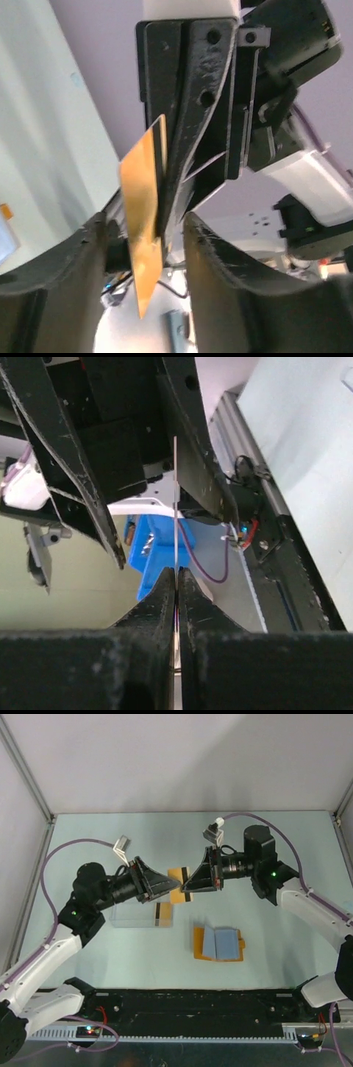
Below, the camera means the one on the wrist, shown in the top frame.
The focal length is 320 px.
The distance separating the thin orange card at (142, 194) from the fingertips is 1.9 centimetres.
